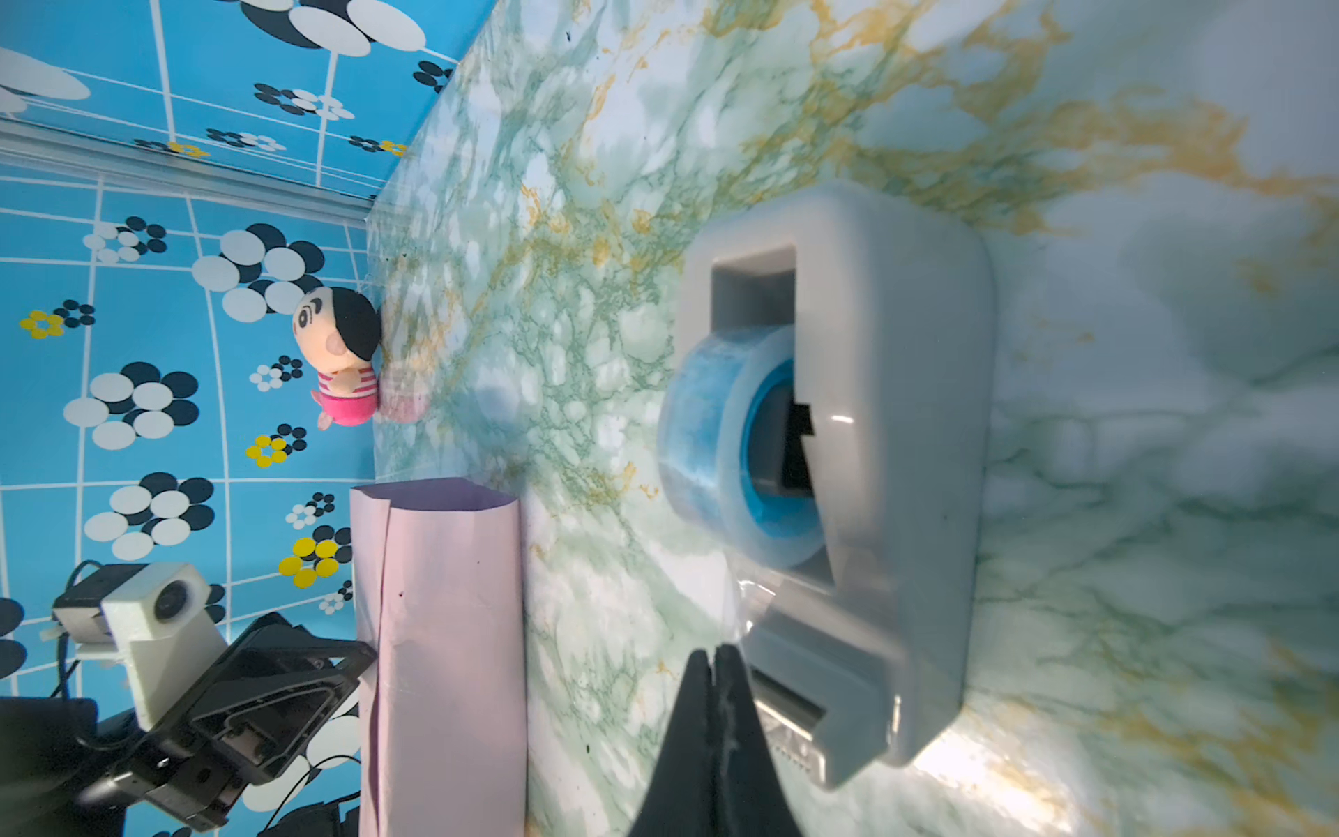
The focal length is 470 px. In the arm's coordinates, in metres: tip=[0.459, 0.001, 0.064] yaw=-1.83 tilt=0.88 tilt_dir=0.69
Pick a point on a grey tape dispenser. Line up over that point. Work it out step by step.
Grey tape dispenser: at (899, 471)
Spot straight below the gripper: (768, 637)
Offset right in the picture ~ 0.034 m
Offset up in the picture ~ 0.040 m
Picture right, in the arm's axes = (cos(yaw), sin(yaw)) = (cos(-1.83), sin(-1.83)) = (-0.256, -0.967)
Picture up, in the arm's axes = (-sin(yaw), cos(yaw)) = (0.967, -0.256)
Move = offset right * picture right + offset up * picture up = 0.034 * (-0.256, -0.967) + 0.040 * (0.967, -0.256) = (0.030, -0.043) m
Target = tip + move = (0.459, 0.001) + (0.030, -0.043) = (0.489, -0.042) m
Length of the move = sqrt(0.030**2 + (-0.043)**2) = 0.052 m
Lined up already (within 0.02 m)? 0.052 >= 0.02, so no
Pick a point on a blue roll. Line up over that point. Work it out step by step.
Blue roll: at (717, 434)
Spot straight below the gripper: (768, 637)
Offset right in the picture ~ 0.011 m, after correcting for the viewing angle (in raw pixels, the point is left of the landing spot)
Offset up in the picture ~ 0.046 m
Picture right, in the arm's axes = (cos(yaw), sin(yaw)) = (cos(-1.83), sin(-1.83)) = (-0.256, -0.967)
Picture up, in the arm's axes = (-sin(yaw), cos(yaw)) = (0.967, -0.256)
Move = offset right * picture right + offset up * picture up = 0.011 * (-0.256, -0.967) + 0.046 * (0.967, -0.256) = (0.042, -0.022) m
Target = tip + move = (0.459, 0.001) + (0.042, -0.022) = (0.501, -0.021) m
Length of the move = sqrt(0.042**2 + (-0.022)**2) = 0.047 m
Lined up already (within 0.02 m)? 0.047 >= 0.02, so no
